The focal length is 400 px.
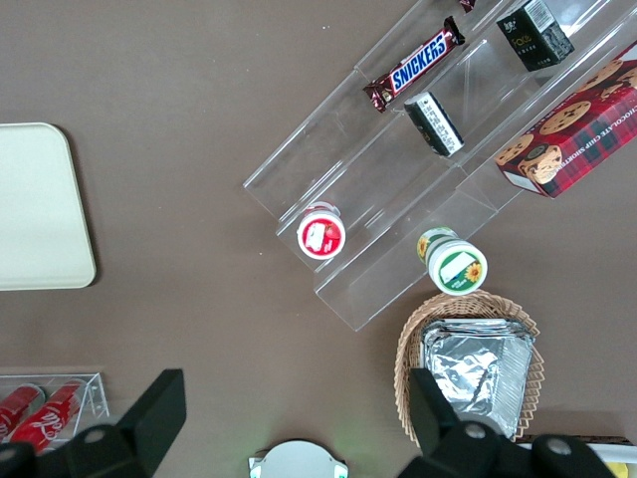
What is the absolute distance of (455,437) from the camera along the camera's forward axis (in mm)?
98

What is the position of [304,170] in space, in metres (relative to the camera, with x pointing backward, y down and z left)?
(-0.571, -0.094, 0.030)

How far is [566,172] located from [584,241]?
317 mm

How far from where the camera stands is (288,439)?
0.70 metres

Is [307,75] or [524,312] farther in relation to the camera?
[524,312]

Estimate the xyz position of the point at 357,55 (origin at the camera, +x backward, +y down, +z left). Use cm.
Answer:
(-53.0, -24.2, -4.4)

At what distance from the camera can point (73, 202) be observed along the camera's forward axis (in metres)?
0.58

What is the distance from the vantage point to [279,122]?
0.55 meters

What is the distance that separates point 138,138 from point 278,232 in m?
0.23

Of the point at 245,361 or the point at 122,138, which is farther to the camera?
the point at 245,361

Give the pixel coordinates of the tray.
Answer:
[40,204]

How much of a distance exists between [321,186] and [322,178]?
0.038 ft

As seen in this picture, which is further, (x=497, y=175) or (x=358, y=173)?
(x=358, y=173)

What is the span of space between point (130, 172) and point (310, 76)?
290mm

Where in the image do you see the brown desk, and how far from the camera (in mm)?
(180, 119), 551 mm

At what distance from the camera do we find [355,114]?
549mm

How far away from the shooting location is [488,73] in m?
0.54

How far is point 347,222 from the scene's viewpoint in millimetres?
593

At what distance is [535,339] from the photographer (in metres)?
0.61
